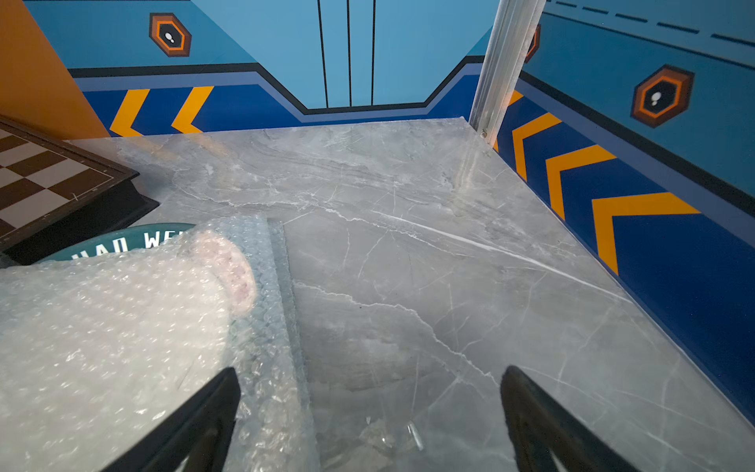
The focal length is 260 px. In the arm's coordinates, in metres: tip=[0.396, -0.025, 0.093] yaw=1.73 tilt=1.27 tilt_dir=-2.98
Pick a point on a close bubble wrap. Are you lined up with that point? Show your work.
Close bubble wrap: at (122, 328)
Going straight down, the gripper lands at: (369, 437)
Offset right in the image ≈ -0.139 m
Offset up in the image ≈ 0.036 m
Image right, in the arm's axes = (cos(yaw), sin(yaw)) = (cos(1.73), sin(1.73)) = (-0.159, 0.987)
Image up, in the arm's axes = (-sin(yaw), cos(yaw)) = (-0.987, -0.159)
Move = offset right × image right + offset up × image up = -0.139 × (-0.159, 0.987) + 0.036 × (-0.987, -0.159) = (-0.013, -0.143) m
Target = tip + move = (0.396, -0.025) + (-0.013, -0.143) = (0.383, -0.168) m
Distance to move = √((-0.013)² + (-0.143)²) = 0.144 m
Lined up (within 0.02 m)? 0.144 ≥ 0.02, so no
